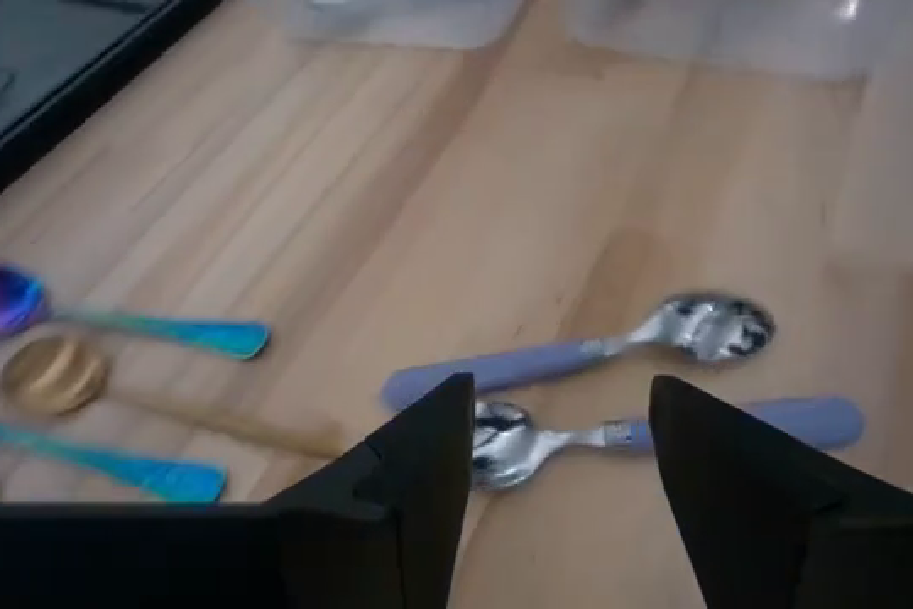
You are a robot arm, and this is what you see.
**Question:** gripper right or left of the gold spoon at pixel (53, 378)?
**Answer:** right

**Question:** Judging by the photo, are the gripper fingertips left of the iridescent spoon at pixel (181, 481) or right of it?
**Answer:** right

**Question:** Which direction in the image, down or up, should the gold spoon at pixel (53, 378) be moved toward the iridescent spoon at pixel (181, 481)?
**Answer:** down

